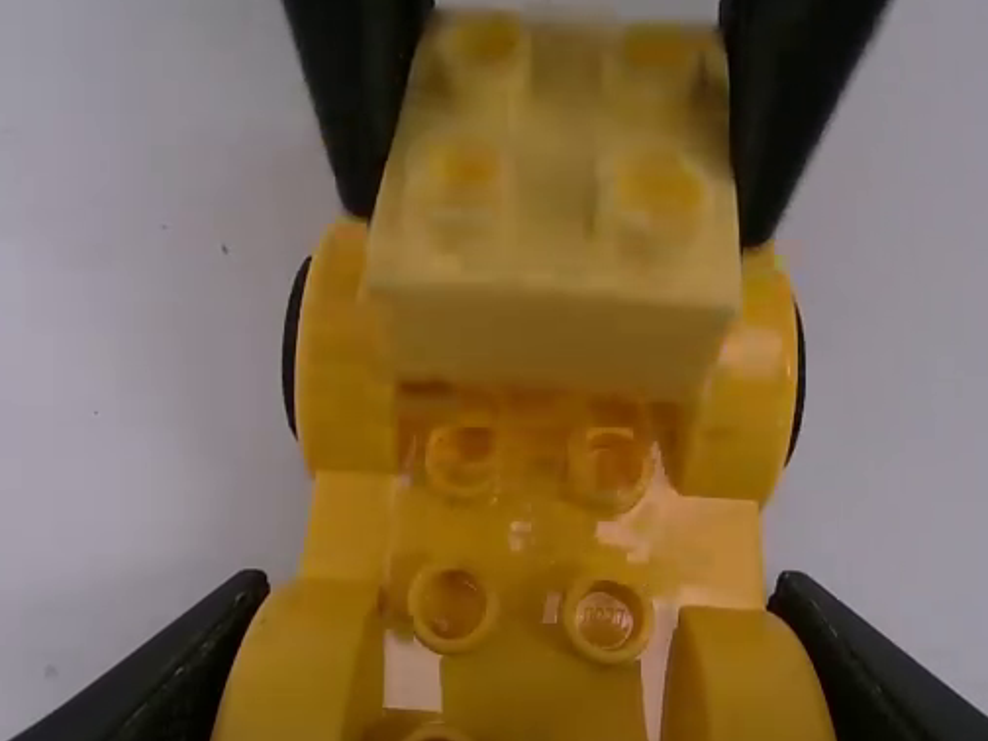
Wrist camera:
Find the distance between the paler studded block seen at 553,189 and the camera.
~2.8 inches
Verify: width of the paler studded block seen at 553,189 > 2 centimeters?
Yes
